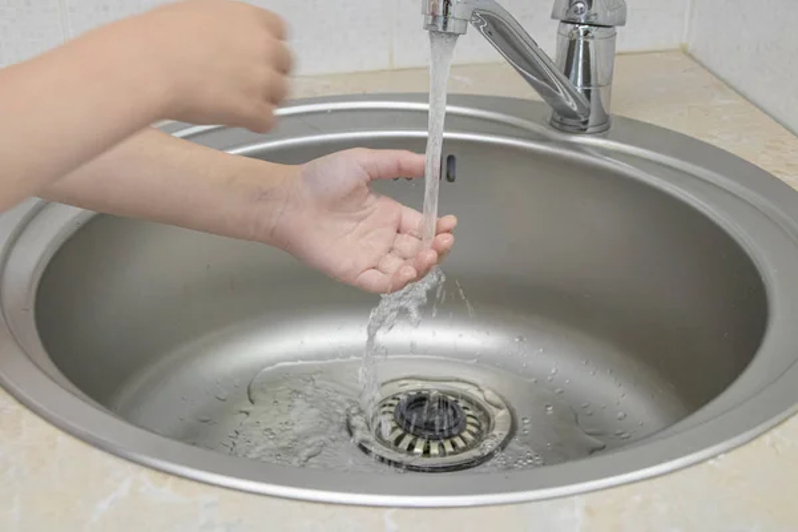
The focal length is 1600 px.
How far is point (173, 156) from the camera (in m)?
1.03
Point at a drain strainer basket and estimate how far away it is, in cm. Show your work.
Pixel: (434, 424)
Endpoints: (350, 428), (511, 422)
Span in the image = sqrt((511 - 350)^2 + (428 - 422)^2) = 161 px
Physical span ≈ 11.2 cm
Depth = focal length * physical span / span in the image = 1600 * 11.2 / 161 = 111.3 cm
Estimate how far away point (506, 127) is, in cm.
119.1
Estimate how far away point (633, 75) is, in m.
1.29
